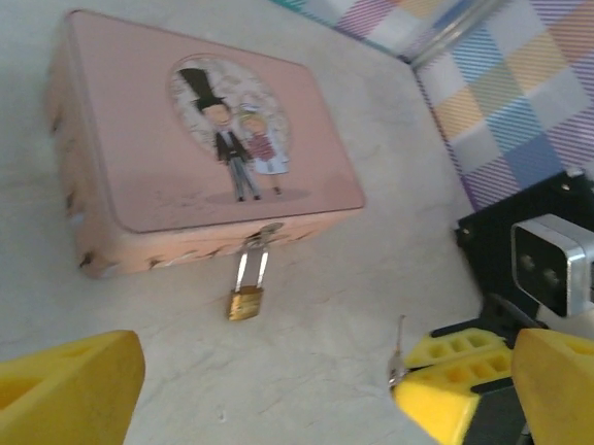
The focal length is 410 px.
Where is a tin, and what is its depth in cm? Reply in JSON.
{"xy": [206, 146], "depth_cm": 30.6}
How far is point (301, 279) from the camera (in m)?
0.422
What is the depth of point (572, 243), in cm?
19.4
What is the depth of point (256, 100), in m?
0.366
